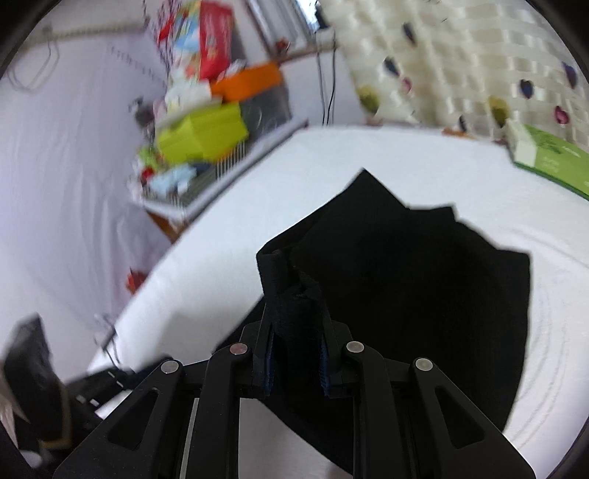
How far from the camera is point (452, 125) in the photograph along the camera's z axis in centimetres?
33.3

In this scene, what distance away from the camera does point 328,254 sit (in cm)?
16.6

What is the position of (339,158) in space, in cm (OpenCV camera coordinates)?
(7.7, -14.5, 34.8)

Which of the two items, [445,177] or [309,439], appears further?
[445,177]

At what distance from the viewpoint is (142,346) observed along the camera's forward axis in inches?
8.55

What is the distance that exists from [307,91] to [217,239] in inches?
21.36

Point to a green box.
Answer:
[549,158]

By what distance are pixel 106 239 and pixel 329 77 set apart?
110.7 cm

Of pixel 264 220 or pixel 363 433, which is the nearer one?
pixel 363 433

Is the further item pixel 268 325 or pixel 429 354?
pixel 429 354

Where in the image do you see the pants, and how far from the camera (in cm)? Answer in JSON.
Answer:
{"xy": [423, 295], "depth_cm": 14.6}

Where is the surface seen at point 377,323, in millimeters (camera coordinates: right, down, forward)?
(59, 53, 144)

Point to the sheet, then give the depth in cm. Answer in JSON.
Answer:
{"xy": [405, 162], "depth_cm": 28.9}

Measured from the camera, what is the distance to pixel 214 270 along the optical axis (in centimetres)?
26.3

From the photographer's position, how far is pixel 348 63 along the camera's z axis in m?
0.347

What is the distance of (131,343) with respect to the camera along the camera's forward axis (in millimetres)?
225

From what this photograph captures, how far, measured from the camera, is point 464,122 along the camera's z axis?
32.1cm

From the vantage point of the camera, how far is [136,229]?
92.3cm

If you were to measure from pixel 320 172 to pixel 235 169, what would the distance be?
0.847ft

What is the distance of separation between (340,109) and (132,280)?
43.67 inches
